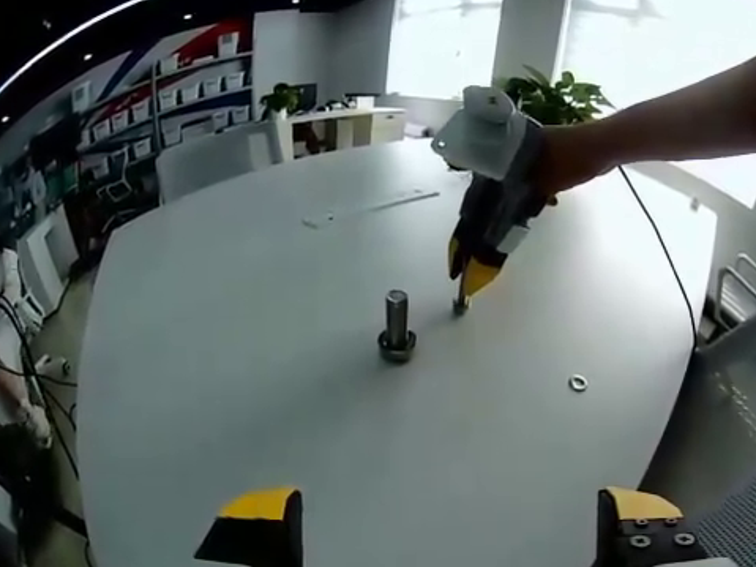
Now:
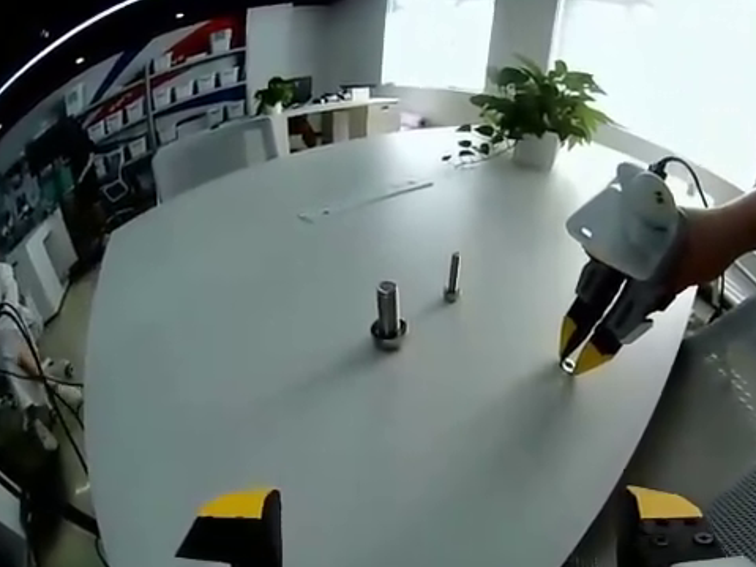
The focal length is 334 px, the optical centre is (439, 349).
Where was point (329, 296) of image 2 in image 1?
[333, 304]
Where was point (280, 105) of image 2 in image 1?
[285, 111]
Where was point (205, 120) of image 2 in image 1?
[210, 124]
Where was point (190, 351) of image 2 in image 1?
[187, 356]
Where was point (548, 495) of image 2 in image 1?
[561, 515]
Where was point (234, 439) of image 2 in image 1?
[232, 452]
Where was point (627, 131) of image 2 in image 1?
hidden
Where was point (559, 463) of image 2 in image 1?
[572, 482]
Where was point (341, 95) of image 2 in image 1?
[346, 103]
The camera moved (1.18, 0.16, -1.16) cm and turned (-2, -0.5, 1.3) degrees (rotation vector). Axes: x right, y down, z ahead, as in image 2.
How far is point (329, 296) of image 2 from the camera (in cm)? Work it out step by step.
In image 1: (333, 304)
Lens distortion: small
Corrected for the turn = (333, 304) rotated by (2, 0.5, -1.3) degrees = (335, 295)
Disparity in x = 335 - 329 = 6 px, too small to triangulate
Estimated depth ≈ 37.9 cm
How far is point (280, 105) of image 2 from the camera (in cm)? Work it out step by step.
In image 1: (285, 111)
Lens distortion: too large to triangulate
Estimated depth ≈ 239.0 cm
